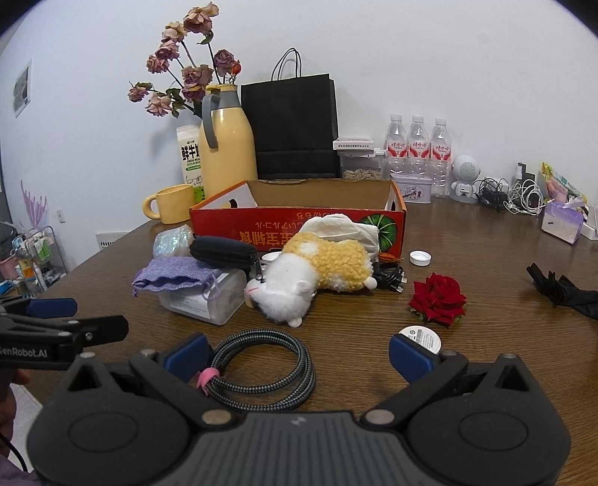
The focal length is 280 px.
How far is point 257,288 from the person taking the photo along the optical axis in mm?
260

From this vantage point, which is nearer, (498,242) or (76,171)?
(498,242)

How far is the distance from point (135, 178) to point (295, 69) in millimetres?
750

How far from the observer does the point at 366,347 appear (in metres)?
0.231

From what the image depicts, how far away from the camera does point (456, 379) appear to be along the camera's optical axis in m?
0.073

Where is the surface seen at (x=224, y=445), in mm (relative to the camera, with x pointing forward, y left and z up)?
(45, 15, -35)

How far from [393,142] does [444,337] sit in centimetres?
59.5

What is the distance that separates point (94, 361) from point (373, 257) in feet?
1.024

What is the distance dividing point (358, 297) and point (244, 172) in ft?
1.470

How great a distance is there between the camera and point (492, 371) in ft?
0.225

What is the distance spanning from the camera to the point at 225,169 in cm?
58.8

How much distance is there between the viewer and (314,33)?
1.910 feet

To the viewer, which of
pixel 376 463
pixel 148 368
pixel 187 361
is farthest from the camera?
pixel 187 361

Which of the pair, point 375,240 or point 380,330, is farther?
point 375,240

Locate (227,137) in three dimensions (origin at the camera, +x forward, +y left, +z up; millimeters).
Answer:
(557, 162, 295)

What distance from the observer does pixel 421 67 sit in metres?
0.564

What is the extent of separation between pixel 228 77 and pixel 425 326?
26.96 inches

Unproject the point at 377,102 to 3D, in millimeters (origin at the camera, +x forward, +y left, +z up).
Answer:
(651, -216, 466)

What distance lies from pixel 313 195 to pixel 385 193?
6.03 inches

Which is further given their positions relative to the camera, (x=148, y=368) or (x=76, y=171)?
(x=76, y=171)

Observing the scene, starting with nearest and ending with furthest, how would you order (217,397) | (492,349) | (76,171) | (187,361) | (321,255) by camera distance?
(187,361) < (217,397) < (492,349) < (321,255) < (76,171)

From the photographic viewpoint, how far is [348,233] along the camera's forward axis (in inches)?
12.45

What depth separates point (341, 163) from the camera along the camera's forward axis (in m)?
0.657
